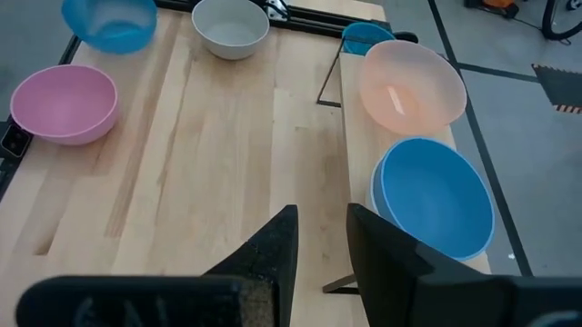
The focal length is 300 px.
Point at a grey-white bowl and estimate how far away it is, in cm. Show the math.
Pixel: (229, 21)
Endpoints: (195, 29), (268, 29)
Size in pixels = 268 - 195 = 73 px
True size ≈ 16.4 cm
Depth = focal length * true size / size in pixels = 300 * 16.4 / 73 = 67.4 cm
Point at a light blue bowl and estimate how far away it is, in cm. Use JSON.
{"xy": [112, 24], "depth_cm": 64.2}
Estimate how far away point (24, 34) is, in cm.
61.2
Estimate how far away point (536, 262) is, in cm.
156.8
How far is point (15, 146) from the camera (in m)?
0.47
